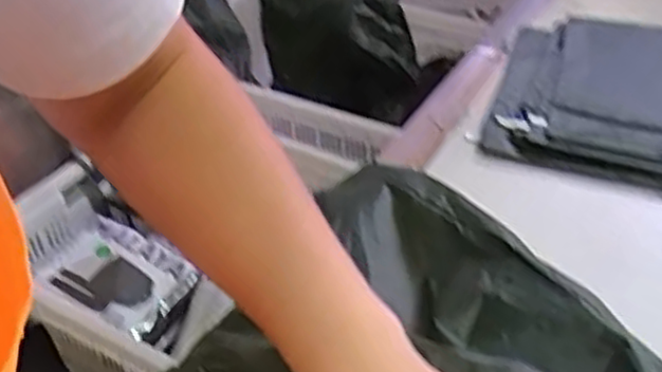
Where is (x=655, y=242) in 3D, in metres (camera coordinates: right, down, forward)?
(0.280, 0.049, 0.642)

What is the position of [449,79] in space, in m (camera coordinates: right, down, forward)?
(0.147, -0.130, 0.933)

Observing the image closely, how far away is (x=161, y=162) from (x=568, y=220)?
0.437 m

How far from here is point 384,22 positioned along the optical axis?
1.842m

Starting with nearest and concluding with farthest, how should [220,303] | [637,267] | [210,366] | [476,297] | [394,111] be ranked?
[210,366], [476,297], [637,267], [220,303], [394,111]

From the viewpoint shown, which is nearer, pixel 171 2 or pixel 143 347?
pixel 171 2

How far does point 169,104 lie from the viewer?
0.356m

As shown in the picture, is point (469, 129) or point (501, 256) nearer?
point (501, 256)

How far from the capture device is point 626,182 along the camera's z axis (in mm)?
714

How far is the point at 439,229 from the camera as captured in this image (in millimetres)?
620

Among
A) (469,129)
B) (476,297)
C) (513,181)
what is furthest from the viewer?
(469,129)

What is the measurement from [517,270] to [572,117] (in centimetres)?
28.5

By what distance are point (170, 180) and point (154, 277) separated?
99.0 cm

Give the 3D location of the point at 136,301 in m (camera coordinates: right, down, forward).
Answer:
(-0.337, 0.201, 1.281)

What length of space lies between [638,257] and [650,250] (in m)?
0.012

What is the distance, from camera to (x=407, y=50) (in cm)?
188.8

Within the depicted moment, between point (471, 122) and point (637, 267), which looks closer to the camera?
point (637, 267)

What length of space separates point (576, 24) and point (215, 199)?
732 mm

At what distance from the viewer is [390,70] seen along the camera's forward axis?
1.729 metres

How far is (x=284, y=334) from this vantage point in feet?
1.053

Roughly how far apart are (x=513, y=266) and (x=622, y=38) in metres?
0.476

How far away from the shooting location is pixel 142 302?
127.9 centimetres

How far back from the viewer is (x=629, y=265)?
0.642m
